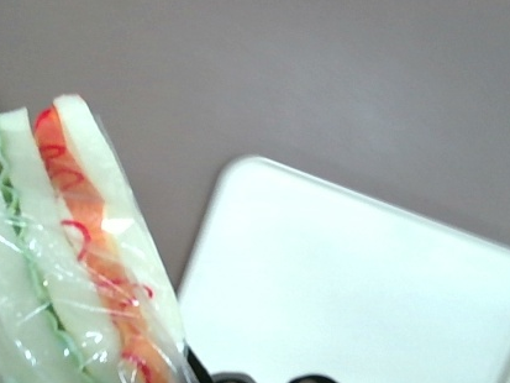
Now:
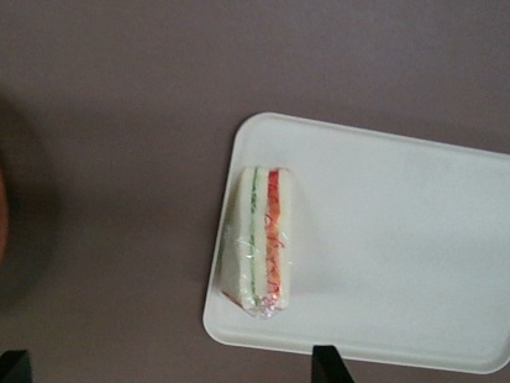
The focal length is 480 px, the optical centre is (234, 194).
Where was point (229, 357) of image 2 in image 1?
out of view
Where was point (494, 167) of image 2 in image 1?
[476, 252]
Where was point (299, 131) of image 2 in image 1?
[288, 182]
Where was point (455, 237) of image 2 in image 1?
[430, 320]
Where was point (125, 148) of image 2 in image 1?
hidden
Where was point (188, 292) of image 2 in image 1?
hidden
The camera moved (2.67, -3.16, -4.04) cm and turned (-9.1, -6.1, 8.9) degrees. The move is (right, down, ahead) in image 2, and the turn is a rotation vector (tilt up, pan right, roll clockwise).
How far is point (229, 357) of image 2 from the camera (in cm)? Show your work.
Match in image 1: out of view, so can't triangulate
Estimated depth ~ 56.2 cm
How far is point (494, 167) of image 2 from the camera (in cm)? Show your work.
Match in image 1: (476, 252)
Lens distortion: small
Without the rotation = (476, 252) rotated by (9.1, 6.1, -8.9) degrees = (544, 132)
Disparity in x = 544 - 494 = 50 px
Pixels from centre = 544 - 234 = 310 px
Depth = (focal length * move right - pixels from centre * move ahead) / disparity = (480 * 2.67 - 310 * (-4.04)) / 50 = (1281.6 - (-1252.4)) / 50 = 2534 / 50 = 50.7 cm
